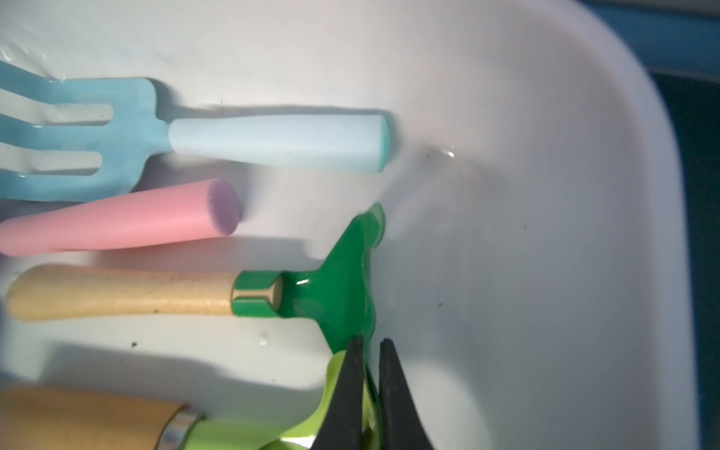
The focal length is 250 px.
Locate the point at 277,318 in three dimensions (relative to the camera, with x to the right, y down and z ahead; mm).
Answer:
(-38, 44, 118)

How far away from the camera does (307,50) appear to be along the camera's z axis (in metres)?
0.103

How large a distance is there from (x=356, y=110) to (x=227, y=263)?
9.2 centimetres

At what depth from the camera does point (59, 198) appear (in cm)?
12.7

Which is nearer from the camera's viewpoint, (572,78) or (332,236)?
(572,78)

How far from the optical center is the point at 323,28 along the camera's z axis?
0.305 feet

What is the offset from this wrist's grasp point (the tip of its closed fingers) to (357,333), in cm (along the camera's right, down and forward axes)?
(-0.1, -0.4, 1.2)

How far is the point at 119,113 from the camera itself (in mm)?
130

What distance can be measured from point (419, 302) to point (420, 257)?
0.019m

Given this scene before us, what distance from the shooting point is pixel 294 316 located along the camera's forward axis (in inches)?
4.38

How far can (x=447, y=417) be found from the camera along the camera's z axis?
11.0 cm

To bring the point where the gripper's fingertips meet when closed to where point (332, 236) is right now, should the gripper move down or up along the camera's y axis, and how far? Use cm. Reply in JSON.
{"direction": "up", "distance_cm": 4.2}

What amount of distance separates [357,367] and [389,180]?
76 mm

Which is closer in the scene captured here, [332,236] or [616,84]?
[616,84]

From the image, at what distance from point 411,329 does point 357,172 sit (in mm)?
73

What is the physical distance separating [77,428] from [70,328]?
0.044m

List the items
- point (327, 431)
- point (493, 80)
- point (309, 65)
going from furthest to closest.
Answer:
point (309, 65), point (493, 80), point (327, 431)

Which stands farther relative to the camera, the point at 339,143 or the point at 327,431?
the point at 339,143

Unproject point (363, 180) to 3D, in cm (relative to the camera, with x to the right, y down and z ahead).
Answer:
(0.3, -1.7, 12.3)

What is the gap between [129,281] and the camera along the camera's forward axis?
0.109 metres

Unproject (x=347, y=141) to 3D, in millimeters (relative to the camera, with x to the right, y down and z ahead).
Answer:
(-5, -32, 116)

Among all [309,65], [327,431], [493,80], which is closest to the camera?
[327,431]

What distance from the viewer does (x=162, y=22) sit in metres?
0.108

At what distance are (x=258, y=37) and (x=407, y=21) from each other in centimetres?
6.2

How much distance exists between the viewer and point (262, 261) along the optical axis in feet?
0.396

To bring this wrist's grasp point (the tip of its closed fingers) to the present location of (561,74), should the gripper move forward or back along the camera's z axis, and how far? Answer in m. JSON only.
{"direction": "back", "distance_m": 0.023}

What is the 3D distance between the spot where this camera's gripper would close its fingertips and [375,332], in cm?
2.3
